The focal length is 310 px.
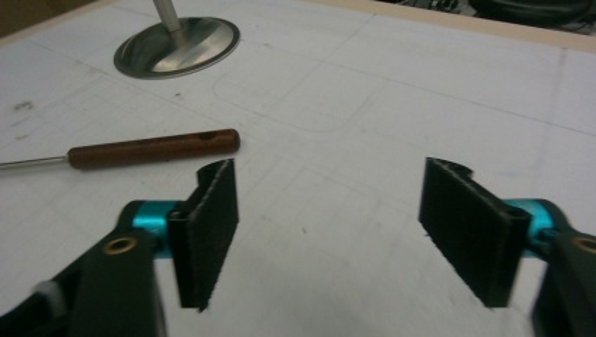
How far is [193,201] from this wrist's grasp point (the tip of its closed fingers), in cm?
5.0

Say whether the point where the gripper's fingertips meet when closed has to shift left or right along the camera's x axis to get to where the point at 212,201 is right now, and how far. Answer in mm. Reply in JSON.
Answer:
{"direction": "left", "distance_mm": 32}

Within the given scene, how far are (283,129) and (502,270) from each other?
0.637ft

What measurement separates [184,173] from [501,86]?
10.80 inches

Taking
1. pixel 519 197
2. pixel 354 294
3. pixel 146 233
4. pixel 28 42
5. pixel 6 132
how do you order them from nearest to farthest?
pixel 146 233 → pixel 354 294 → pixel 519 197 → pixel 6 132 → pixel 28 42

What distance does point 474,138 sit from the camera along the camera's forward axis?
22.6 cm

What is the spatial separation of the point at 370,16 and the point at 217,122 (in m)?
0.251

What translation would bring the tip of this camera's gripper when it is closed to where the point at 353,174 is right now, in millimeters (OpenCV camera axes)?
(29, -2, 98)

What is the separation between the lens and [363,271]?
6.50 inches

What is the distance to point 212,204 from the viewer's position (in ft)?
0.268

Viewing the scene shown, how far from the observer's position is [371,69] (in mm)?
297

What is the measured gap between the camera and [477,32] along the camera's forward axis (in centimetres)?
33.1

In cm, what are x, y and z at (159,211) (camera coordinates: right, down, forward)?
(-3.5, 1.1, 7.6)

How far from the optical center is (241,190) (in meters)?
0.209

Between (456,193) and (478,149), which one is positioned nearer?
(456,193)

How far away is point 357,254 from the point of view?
17.2 cm

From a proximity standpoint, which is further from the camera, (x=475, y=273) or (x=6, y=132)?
(x=6, y=132)

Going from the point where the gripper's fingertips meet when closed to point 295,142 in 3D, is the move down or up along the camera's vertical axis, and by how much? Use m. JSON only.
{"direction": "up", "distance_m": 0.026}

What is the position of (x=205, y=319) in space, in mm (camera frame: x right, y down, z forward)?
(-47, 77, 155)

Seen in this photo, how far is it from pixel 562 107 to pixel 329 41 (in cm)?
22.3

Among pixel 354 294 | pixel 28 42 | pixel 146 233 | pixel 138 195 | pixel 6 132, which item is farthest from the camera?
pixel 28 42

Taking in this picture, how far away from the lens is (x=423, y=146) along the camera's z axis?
0.734 feet

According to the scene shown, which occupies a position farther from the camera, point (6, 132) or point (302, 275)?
point (6, 132)

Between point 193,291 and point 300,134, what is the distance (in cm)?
18.2

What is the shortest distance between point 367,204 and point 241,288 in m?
0.091

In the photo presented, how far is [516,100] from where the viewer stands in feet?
0.822

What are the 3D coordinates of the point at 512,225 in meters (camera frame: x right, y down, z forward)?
(0.047, 0.013, 0.066)
